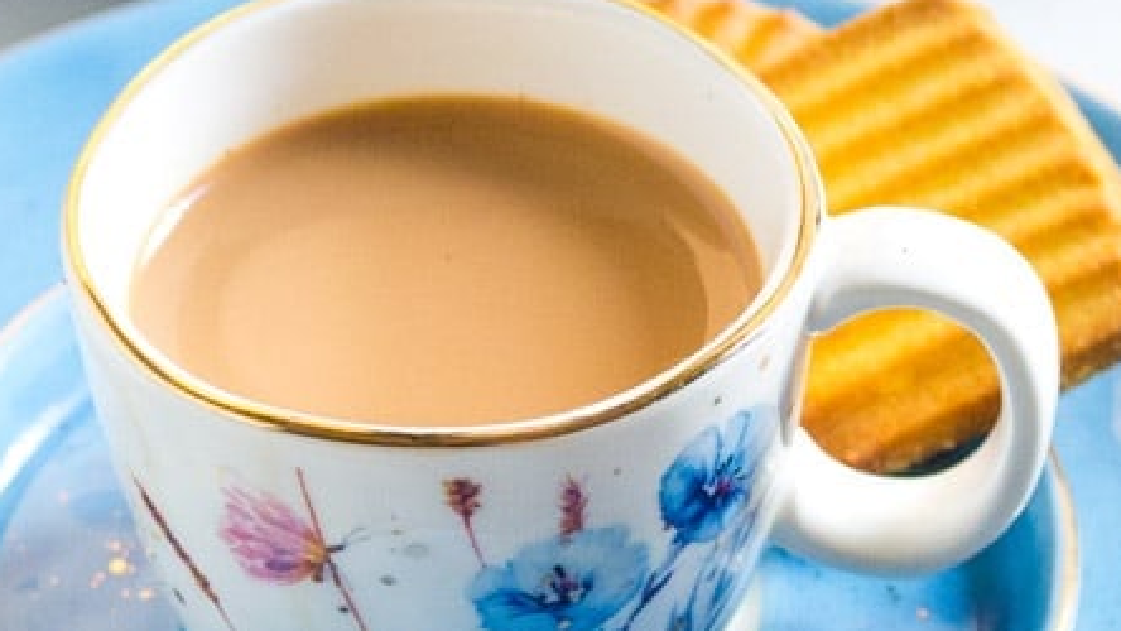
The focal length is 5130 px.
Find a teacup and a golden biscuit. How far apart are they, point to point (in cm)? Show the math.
Teacup: at (473, 286), depth ≈ 57.0 cm
Golden biscuit: at (975, 165), depth ≈ 59.4 cm
Offset in the image plane ≈ 6.0 cm
Depth offset = 59.4 − 57.0 = 2.4 cm
Distance = √(offset in the image plane² + depth offset²) = √(6.0² + 2.4²) = 6.5 cm
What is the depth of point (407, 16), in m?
0.587
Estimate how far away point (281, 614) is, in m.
0.547
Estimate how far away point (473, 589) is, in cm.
54.0
